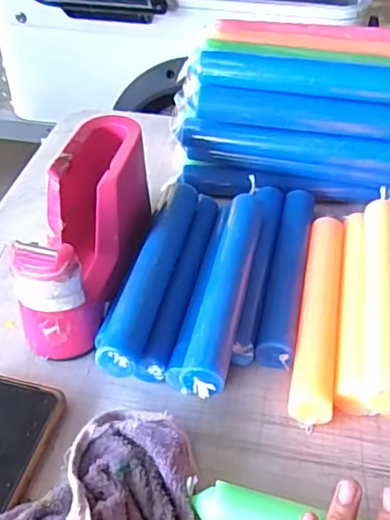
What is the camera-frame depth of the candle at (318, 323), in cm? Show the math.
Edge pixels: (323, 217), (309, 428)
Physical size across the line of sight ≈ 16.7 cm
Apparent size = √((323 - 309)² + (428 - 217)²) = 211 px
Focal length ≈ 570 px
Distance from the camera = focal length · physical size / apparent size = 570 · 16.7 / 211 = 45.1 cm
